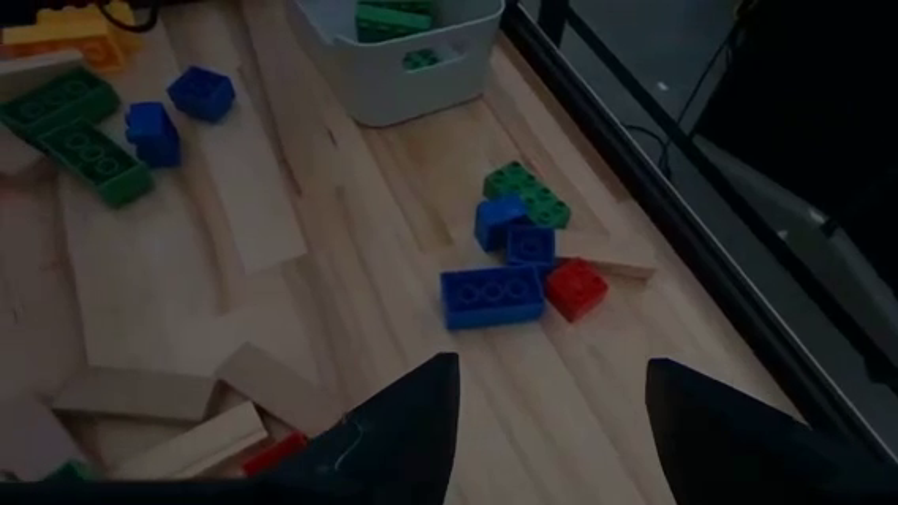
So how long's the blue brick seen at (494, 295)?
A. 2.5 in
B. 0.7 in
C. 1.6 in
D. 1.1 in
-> A
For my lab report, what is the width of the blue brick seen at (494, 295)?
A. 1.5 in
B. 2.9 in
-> A
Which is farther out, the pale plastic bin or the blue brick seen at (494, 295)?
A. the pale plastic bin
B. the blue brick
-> A
